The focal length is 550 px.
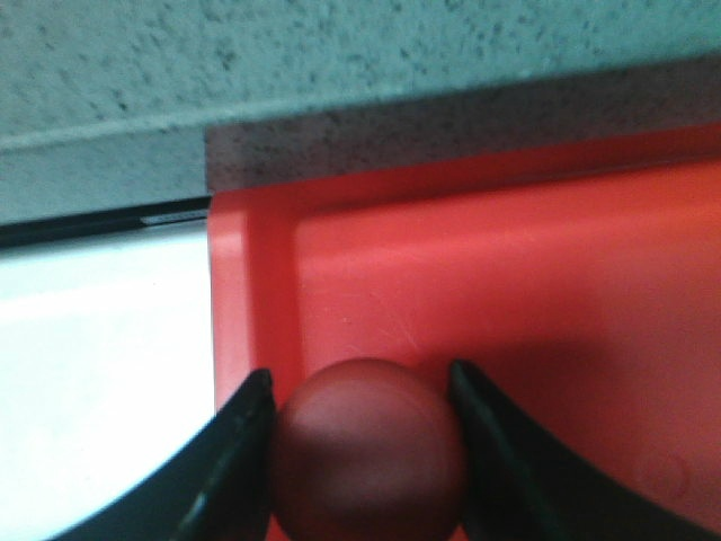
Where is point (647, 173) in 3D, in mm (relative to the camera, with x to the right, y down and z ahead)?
(108, -33, 212)

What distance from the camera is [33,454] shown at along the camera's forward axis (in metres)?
0.203

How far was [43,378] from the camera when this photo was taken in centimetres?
21.0

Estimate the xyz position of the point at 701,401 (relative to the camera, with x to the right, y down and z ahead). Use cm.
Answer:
(11.6, 4.9, 19.2)

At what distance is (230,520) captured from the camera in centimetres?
7.7

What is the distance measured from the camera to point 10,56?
0.135m

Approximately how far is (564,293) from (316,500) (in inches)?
5.71

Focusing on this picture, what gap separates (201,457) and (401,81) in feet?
0.294

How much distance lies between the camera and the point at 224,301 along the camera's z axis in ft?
0.607

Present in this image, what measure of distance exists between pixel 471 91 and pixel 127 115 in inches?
3.14

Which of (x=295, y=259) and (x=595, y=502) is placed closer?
(x=595, y=502)

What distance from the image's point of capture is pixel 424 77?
0.127 metres

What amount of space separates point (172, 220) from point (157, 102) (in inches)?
4.02

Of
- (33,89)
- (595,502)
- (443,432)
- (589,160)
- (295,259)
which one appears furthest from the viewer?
(295,259)

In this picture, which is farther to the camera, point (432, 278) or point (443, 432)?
point (432, 278)

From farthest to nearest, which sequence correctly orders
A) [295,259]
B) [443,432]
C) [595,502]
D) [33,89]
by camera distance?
1. [295,259]
2. [33,89]
3. [443,432]
4. [595,502]

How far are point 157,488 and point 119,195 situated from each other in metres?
0.111

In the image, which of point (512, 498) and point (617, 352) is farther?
point (617, 352)

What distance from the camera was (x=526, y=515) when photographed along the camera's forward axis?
0.224 feet

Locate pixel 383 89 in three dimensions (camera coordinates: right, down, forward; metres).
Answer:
(0.004, -0.039, 0.127)

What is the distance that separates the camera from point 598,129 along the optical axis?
6.21 inches

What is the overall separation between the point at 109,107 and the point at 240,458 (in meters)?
0.090

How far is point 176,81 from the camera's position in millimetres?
130
